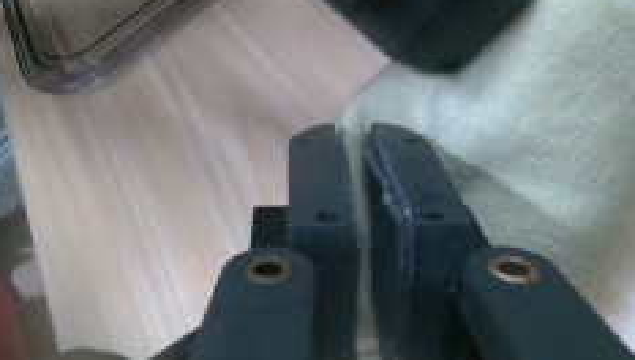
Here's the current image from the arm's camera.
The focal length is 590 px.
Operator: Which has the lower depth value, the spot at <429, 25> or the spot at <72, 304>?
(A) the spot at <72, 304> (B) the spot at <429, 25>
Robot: B
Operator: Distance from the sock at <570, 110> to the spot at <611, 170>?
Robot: 10 mm
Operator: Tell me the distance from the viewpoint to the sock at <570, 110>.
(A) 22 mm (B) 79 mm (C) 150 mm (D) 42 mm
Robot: B
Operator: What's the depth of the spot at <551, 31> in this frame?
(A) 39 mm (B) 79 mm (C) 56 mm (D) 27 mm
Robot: B
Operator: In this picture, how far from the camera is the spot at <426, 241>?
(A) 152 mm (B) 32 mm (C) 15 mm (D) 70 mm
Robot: D
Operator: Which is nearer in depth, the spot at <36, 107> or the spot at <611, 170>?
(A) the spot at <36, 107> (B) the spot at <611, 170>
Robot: B
